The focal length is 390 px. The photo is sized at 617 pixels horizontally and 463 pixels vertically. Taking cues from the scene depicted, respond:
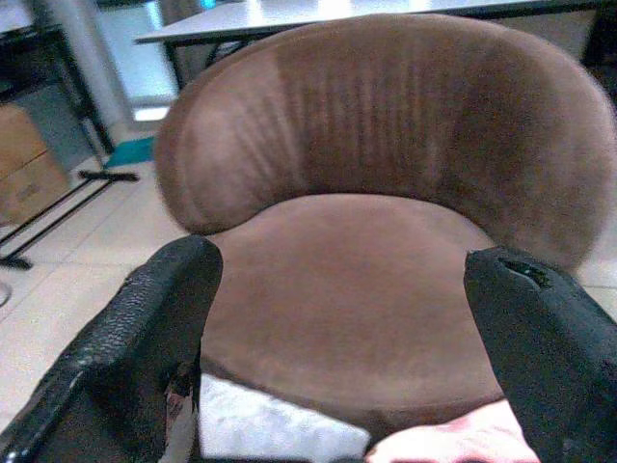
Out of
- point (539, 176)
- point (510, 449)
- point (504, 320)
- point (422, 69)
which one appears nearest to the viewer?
point (504, 320)

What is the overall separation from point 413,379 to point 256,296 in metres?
0.284

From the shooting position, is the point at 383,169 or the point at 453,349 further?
the point at 383,169

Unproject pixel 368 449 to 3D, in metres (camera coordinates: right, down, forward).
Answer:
(0.078, 0.314, 0.562)

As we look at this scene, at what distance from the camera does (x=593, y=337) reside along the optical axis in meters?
0.063

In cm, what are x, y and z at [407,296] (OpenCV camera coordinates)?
(15.1, 10.6, 63.6)

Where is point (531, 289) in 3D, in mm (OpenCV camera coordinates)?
(42, 11, 75)

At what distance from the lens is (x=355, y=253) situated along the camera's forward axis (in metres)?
0.732

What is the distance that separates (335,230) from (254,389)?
1.125 ft

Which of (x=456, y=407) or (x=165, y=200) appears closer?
(x=456, y=407)

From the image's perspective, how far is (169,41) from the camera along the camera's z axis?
42.05 inches

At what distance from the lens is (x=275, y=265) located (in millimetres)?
724

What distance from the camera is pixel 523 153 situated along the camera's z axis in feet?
2.175

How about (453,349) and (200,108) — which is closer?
(453,349)

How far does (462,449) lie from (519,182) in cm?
43.2

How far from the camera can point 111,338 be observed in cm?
6.1

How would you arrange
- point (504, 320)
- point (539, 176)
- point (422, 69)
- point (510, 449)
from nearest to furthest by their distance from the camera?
1. point (504, 320)
2. point (510, 449)
3. point (539, 176)
4. point (422, 69)

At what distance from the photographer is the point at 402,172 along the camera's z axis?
0.887 meters

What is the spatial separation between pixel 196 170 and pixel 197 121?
10.3cm

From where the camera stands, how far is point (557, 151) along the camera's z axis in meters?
0.616

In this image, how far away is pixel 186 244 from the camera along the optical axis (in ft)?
0.314

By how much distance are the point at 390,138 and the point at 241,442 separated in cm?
65.3

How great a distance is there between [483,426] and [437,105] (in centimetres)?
59.7
